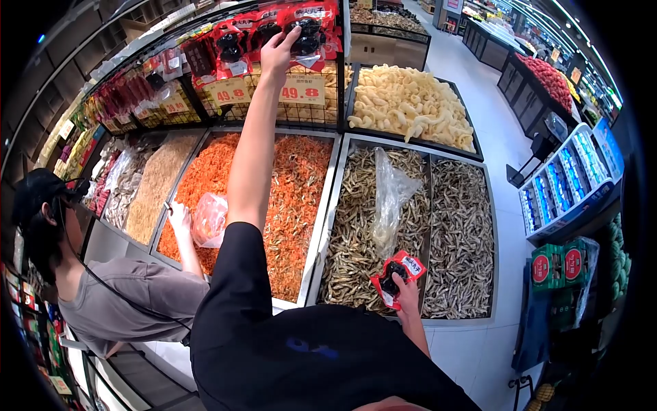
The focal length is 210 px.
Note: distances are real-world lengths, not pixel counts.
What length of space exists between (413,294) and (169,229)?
102.2 cm

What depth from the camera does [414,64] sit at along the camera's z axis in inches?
83.17

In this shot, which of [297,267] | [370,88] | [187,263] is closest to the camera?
[187,263]

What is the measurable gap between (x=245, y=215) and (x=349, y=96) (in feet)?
3.530

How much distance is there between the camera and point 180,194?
32.49 inches

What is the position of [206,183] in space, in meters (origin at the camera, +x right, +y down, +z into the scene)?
(-0.485, -0.103, 0.841)

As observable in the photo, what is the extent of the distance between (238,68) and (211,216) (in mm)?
542

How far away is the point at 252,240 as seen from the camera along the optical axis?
30.0 cm

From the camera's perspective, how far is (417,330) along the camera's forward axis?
0.421 meters

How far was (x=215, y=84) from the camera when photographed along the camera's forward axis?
799 millimetres

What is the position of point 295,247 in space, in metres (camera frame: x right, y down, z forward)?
(-0.077, 0.149, 0.761)

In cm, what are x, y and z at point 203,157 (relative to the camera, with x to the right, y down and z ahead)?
(-51.6, -22.6, 84.7)

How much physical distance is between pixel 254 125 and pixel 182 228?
1.440ft

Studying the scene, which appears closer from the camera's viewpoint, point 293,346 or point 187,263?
point 293,346

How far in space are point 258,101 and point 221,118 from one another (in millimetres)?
1000

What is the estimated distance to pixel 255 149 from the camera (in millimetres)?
338

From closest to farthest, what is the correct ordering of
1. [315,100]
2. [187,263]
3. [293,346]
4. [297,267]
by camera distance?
[293,346] < [187,263] < [297,267] < [315,100]

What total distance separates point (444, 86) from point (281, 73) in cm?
126.0

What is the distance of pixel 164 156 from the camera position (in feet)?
3.096

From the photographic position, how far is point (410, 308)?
45.2 cm

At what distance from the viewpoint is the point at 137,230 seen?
840 mm
